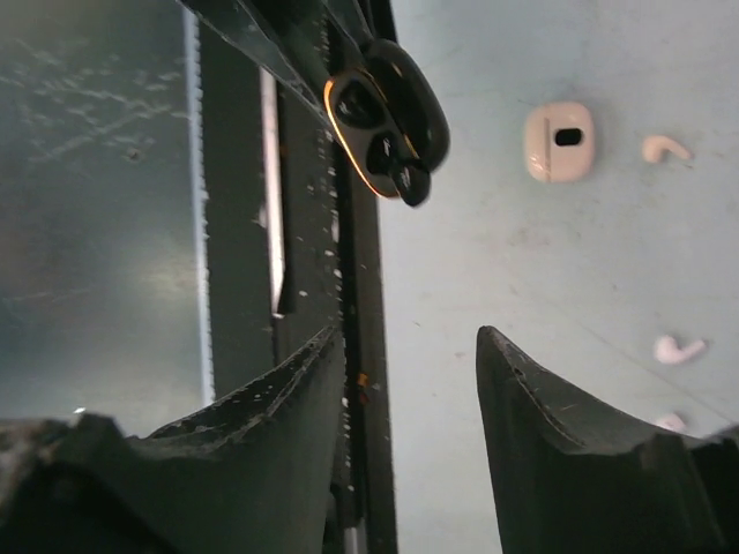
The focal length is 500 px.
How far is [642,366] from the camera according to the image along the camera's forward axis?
322 millimetres

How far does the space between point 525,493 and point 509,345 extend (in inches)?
1.66

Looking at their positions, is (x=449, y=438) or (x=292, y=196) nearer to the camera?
(x=449, y=438)

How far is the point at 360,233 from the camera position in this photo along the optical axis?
0.394 m

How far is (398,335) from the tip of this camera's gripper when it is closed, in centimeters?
23.2

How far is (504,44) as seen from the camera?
35.5cm

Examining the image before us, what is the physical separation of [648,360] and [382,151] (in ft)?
0.818

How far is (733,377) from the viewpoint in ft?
0.997

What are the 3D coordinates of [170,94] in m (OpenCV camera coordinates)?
(-0.171, -0.158, 0.443)

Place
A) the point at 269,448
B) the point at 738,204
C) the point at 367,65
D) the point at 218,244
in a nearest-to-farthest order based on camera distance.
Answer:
the point at 269,448, the point at 367,65, the point at 738,204, the point at 218,244

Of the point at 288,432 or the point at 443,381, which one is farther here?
the point at 443,381

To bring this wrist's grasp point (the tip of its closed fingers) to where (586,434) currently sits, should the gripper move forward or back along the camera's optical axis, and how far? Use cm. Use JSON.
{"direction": "back", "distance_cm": 8.1}

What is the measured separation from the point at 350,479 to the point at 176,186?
0.285 metres

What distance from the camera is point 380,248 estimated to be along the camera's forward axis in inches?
15.15

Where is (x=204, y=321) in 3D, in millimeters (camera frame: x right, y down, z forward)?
(-138, 38, 431)

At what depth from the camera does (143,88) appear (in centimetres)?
45.3

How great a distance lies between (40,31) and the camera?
0.493 m

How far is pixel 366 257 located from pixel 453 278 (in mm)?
71

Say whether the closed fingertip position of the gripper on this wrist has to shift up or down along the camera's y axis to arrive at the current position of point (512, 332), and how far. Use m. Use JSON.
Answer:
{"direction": "down", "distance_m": 0.022}

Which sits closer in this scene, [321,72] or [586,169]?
[321,72]

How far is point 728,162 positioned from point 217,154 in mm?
382

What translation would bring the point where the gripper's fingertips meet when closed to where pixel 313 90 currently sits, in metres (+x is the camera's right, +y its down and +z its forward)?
(-0.034, -0.092, 0.051)

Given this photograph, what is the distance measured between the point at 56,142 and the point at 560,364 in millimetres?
487

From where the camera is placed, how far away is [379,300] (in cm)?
38.7

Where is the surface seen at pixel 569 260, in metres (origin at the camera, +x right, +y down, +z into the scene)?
(0.141, -0.012, 0.338)

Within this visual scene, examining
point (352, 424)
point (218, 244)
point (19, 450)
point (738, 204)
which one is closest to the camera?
point (19, 450)

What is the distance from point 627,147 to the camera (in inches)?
12.85
